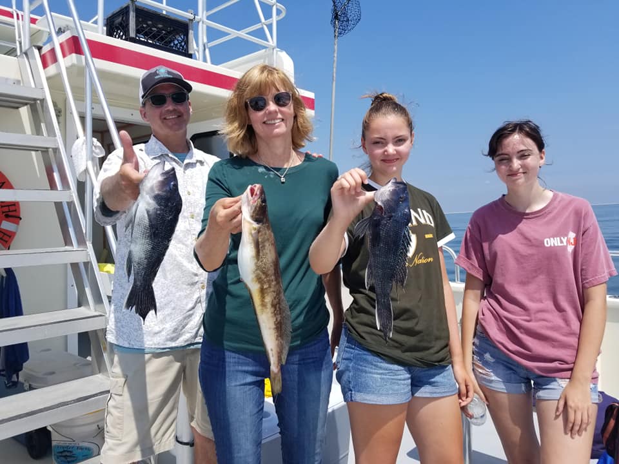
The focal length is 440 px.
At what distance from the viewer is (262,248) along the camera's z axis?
5.93 ft

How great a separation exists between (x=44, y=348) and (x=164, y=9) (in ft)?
15.9

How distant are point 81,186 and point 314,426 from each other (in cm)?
708

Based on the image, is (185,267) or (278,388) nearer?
(278,388)

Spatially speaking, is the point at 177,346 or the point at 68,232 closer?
the point at 177,346

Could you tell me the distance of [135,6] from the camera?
5.70 meters

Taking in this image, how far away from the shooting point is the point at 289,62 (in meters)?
7.20

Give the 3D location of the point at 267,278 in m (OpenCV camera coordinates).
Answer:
(-0.18, 0.20, 1.84)

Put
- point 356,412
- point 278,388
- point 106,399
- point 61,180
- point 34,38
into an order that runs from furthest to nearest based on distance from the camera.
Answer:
point 34,38 > point 61,180 > point 106,399 > point 356,412 > point 278,388

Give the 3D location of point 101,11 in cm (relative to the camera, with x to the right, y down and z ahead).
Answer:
(-266, -281, 561)

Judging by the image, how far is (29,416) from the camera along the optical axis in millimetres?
2652

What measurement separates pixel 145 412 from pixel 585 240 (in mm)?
2699

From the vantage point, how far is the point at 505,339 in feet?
8.21

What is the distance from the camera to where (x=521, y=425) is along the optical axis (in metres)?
2.49

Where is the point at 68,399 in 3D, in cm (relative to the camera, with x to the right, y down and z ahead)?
(-156, 109, 284)

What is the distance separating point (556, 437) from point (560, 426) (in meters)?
0.06

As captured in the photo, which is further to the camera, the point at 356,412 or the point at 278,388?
the point at 356,412

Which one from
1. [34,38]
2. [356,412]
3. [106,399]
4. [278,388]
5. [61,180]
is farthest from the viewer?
[34,38]

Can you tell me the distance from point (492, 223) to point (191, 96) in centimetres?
489

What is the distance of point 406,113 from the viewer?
95.3 inches

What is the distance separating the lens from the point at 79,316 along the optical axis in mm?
3127

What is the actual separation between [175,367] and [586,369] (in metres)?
2.27

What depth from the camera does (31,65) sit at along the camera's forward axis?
4.47 m
